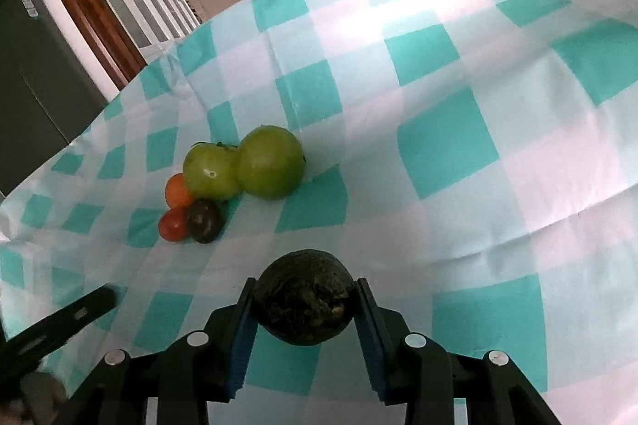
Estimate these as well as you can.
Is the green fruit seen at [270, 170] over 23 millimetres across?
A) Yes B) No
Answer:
A) Yes
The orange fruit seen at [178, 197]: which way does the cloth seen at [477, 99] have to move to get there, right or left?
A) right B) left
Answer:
B) left
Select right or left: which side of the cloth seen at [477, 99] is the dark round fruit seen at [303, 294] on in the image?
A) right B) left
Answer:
B) left
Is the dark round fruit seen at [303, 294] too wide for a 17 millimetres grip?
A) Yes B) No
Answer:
A) Yes
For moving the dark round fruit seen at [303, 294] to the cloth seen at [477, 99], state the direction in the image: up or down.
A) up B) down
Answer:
A) up
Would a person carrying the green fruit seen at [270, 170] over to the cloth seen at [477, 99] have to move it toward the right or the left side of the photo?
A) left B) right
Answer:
B) right
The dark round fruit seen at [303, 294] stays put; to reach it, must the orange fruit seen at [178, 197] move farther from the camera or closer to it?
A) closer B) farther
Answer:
A) closer
